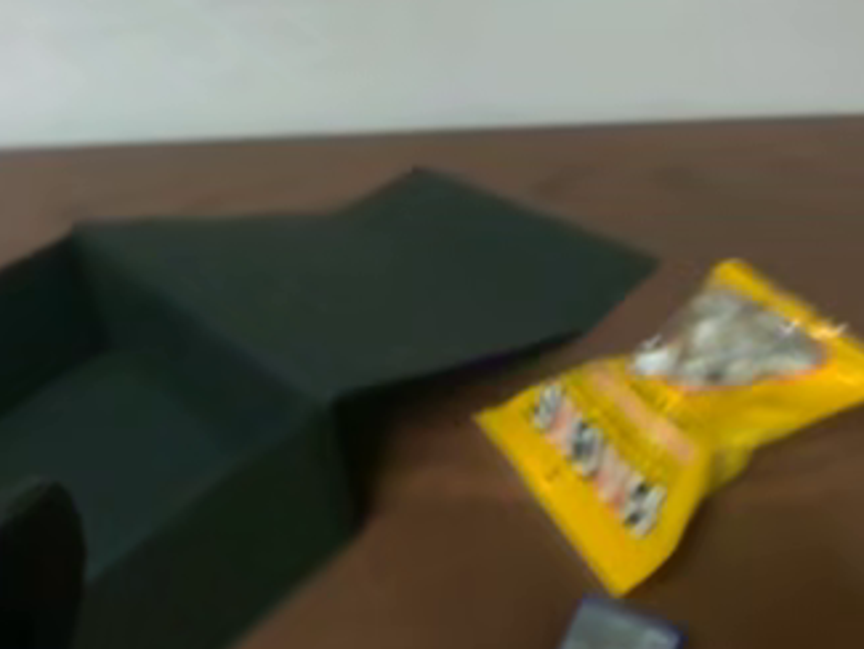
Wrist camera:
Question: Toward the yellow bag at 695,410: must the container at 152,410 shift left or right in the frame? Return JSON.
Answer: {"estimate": "right"}

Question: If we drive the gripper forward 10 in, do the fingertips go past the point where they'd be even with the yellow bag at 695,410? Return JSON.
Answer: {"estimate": true}

